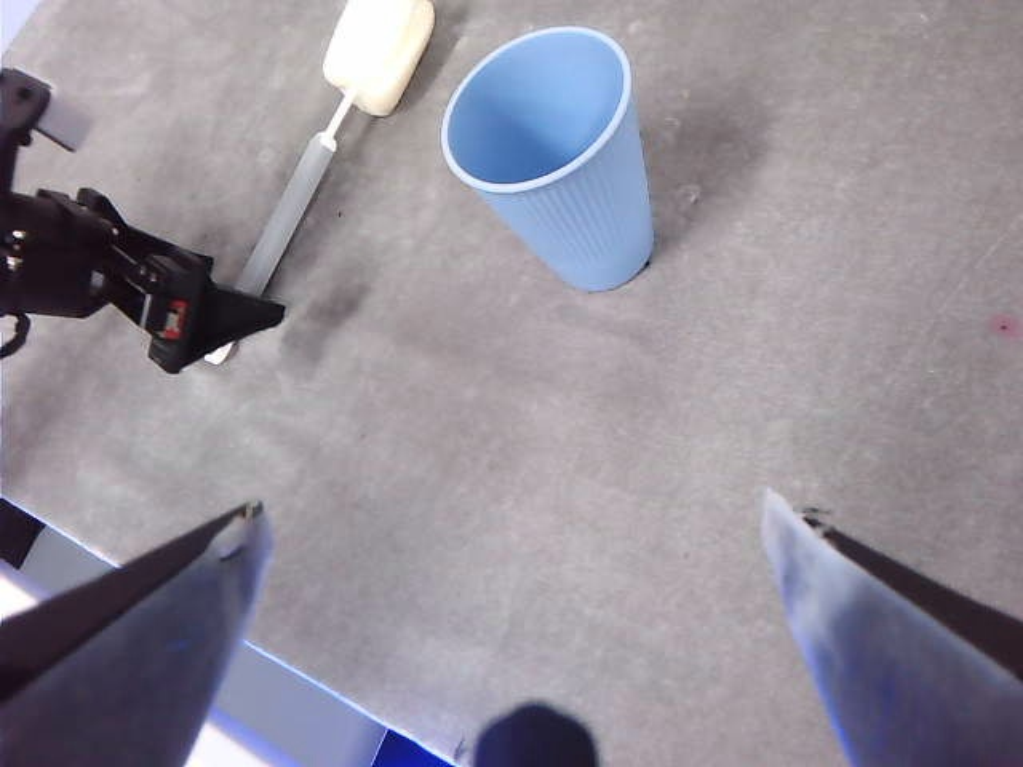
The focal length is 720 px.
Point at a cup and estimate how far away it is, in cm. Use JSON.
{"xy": [552, 152], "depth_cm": 36.5}
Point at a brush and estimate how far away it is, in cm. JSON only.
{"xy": [296, 200], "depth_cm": 47.9}
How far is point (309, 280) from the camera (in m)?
0.461
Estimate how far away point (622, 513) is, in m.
0.331
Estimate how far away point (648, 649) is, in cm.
8.2
